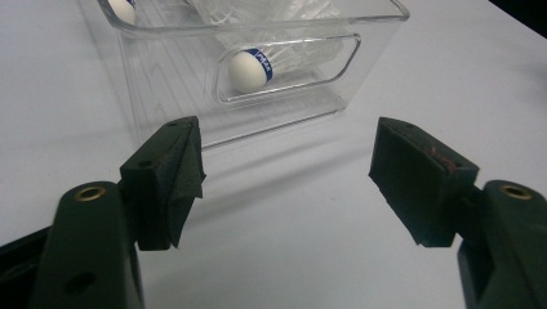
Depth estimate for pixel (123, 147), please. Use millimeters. 147 millimeters
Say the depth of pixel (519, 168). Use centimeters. 24.0 centimeters
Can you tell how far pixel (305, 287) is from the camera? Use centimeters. 13.1 centimeters
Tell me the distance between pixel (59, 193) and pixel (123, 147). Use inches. 1.4 inches
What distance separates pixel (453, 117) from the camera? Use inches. 10.1 inches
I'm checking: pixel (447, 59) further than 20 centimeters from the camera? Yes
